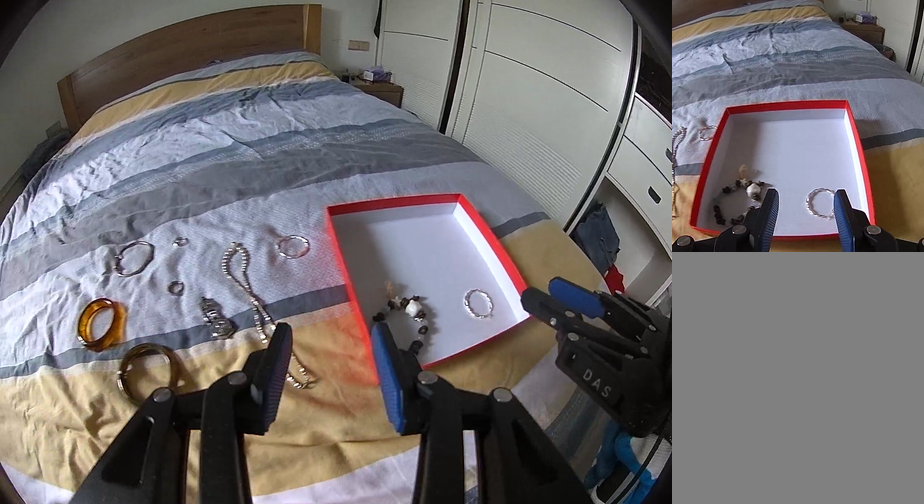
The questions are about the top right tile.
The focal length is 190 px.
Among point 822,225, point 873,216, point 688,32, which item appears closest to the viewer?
point 873,216

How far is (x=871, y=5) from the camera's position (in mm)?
1533

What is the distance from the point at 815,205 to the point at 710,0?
1.889 meters

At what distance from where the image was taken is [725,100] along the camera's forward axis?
1.263 ft

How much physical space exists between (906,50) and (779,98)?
1323mm

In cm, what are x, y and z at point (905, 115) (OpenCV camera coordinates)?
(20.8, -2.5, 32.1)

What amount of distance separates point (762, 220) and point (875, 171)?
0.200m

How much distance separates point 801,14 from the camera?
1.188 metres

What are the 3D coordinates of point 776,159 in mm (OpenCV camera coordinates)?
(-32, 48, 267)

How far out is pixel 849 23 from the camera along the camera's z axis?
4.783ft

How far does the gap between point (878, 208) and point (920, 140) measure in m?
0.153

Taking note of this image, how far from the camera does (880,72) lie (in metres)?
0.456

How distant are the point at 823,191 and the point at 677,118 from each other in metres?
0.354

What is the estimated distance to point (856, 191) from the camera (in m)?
0.220

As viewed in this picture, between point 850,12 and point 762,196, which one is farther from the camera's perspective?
point 850,12

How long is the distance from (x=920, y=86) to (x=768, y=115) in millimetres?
398

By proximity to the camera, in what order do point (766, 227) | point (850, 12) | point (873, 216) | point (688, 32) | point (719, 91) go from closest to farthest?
1. point (766, 227)
2. point (873, 216)
3. point (719, 91)
4. point (688, 32)
5. point (850, 12)

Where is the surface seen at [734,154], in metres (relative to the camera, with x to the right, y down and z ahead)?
(-0.099, 0.043, 0.278)

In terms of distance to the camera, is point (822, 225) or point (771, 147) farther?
point (771, 147)

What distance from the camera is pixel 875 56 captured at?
56.1 centimetres

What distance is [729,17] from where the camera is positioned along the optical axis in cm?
118.7

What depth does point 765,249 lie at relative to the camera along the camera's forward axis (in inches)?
2.56

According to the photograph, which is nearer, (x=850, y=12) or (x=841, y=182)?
(x=841, y=182)
